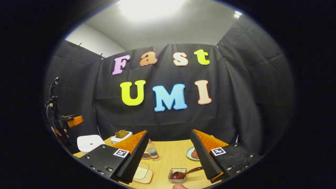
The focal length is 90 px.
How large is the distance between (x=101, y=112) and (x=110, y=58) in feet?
3.12

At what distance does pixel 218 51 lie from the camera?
0.92 meters

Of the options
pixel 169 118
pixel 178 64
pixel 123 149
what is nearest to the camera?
pixel 123 149

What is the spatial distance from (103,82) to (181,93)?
1072mm

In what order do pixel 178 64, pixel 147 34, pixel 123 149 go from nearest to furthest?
1. pixel 123 149
2. pixel 178 64
3. pixel 147 34

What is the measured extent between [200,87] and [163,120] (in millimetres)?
554

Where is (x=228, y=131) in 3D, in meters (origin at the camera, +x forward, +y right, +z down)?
(0.654, 0.633, 0.424)

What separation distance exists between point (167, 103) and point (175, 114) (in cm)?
15.1

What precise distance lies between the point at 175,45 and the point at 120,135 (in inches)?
55.27

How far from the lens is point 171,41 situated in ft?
7.18

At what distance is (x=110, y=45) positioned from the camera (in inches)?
66.22

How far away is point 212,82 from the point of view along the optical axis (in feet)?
2.84

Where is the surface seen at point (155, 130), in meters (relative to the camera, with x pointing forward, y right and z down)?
(0.823, -0.141, 0.418)

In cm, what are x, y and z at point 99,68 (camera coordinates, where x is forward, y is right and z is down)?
(94.3, -109.9, -50.7)

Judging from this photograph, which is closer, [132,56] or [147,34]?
[132,56]

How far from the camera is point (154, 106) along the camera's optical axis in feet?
2.83

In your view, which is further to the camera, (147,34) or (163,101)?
(147,34)

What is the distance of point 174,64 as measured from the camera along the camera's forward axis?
94.5cm

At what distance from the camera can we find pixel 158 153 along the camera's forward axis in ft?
1.66

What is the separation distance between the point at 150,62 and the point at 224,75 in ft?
2.99

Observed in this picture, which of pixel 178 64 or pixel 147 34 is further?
pixel 147 34

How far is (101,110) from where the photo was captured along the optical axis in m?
0.87

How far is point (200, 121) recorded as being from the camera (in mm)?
795
